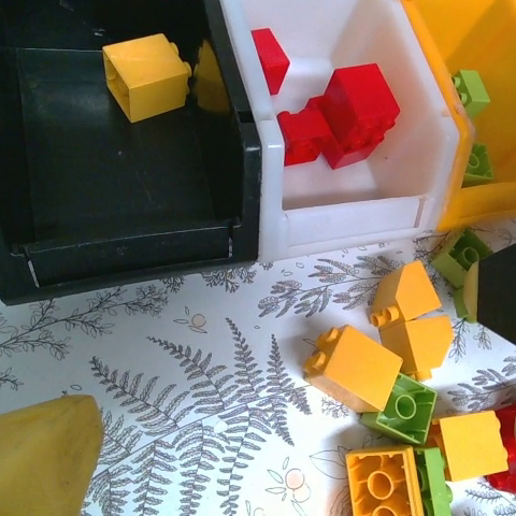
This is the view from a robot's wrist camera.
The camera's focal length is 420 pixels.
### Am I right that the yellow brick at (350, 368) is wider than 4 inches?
no

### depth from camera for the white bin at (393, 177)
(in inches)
11.3 inches

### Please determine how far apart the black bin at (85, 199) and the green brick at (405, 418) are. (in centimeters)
21.8 centimeters

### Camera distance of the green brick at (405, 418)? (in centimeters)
23.0 centimeters

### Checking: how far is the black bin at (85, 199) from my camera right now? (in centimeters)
23.6 centimeters

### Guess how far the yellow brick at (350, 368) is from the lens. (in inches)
8.7 inches

